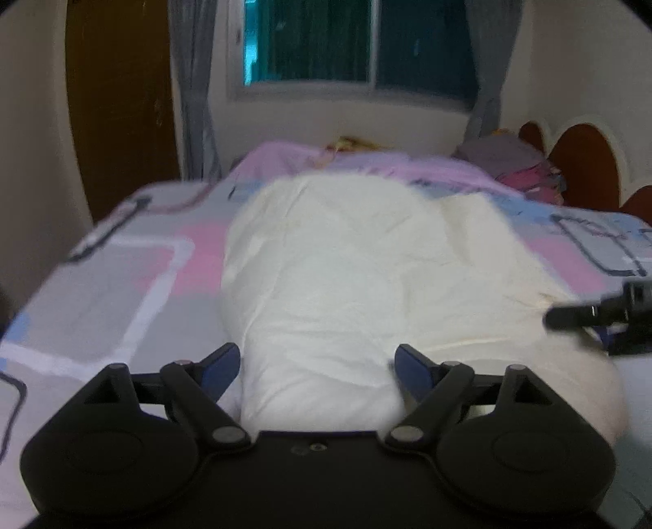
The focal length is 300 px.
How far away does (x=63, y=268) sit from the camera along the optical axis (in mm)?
315

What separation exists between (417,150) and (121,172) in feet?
6.49

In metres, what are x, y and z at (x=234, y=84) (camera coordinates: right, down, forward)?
(-0.502, -1.145, 1.503)

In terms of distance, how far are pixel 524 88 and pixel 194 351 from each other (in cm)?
248.4

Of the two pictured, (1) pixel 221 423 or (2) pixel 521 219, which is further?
(2) pixel 521 219

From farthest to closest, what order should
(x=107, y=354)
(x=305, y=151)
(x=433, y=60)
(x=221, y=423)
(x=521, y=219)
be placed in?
(x=433, y=60), (x=305, y=151), (x=521, y=219), (x=107, y=354), (x=221, y=423)

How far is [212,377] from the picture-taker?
0.368 ft

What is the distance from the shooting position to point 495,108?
62.20 inches

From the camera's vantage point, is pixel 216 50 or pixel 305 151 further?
pixel 216 50

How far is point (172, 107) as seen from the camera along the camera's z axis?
1.47 m

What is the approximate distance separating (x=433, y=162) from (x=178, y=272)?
793mm

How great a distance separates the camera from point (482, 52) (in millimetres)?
1328

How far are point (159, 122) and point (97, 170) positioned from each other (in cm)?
61.3

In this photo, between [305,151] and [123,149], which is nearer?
[305,151]

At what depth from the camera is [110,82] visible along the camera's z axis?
1.28 metres

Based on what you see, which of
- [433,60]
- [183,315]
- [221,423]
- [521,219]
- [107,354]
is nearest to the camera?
[221,423]

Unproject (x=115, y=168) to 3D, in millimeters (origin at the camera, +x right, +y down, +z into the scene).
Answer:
(-1372, -733, 1623)

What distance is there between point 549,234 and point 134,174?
7.035 feet

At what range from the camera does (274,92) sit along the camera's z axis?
155.8cm

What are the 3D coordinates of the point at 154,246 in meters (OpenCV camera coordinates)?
(-0.226, -0.041, 0.376)

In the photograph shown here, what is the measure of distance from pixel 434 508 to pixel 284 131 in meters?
1.89

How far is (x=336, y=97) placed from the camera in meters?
1.60

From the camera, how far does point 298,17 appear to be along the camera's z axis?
1.32 meters
